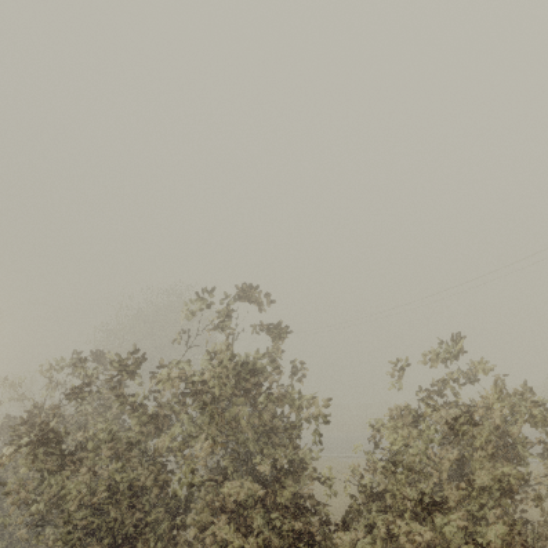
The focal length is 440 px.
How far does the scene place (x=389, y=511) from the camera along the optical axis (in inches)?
259

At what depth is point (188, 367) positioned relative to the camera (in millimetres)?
7745

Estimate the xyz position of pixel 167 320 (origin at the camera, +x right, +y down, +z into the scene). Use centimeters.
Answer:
(-756, 367, 3181)

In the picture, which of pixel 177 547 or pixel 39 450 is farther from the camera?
pixel 177 547

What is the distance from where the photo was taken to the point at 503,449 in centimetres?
723

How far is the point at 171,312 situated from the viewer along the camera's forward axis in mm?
31828

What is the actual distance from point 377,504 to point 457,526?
1.54 meters

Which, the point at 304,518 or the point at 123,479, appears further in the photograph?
the point at 123,479

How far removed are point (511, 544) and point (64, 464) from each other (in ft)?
24.2

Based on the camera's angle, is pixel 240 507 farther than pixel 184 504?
No

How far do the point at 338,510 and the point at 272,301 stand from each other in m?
12.2

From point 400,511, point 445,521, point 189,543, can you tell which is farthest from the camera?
point 189,543

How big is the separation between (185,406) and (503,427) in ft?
18.4

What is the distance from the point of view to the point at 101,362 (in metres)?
12.9

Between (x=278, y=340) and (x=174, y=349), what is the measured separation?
2401cm

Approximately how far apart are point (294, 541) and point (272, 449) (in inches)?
103

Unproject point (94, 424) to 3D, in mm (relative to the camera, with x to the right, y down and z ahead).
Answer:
(-3783, 3269, 9287)

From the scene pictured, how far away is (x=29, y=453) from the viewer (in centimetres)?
728

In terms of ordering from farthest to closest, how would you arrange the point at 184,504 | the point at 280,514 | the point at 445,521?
the point at 184,504 → the point at 280,514 → the point at 445,521

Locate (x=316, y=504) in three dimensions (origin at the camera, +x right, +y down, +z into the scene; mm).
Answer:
(803, 4366, 7892)

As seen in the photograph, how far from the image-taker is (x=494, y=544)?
17.8ft

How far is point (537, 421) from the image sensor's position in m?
6.97
